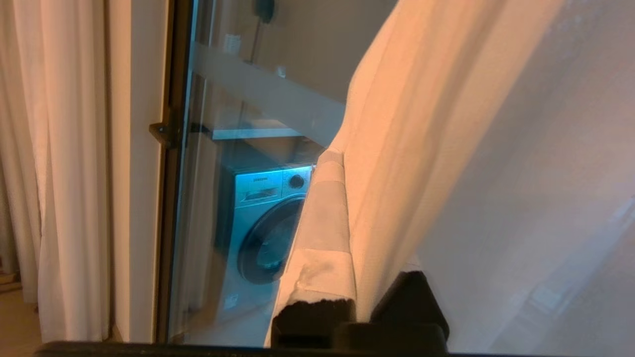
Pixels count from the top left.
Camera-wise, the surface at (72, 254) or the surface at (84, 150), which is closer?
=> the surface at (84, 150)
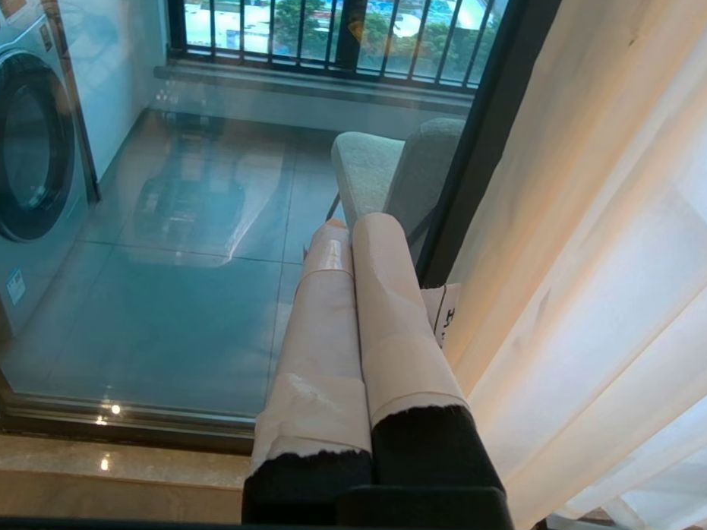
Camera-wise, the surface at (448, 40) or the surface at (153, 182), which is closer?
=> the surface at (448, 40)
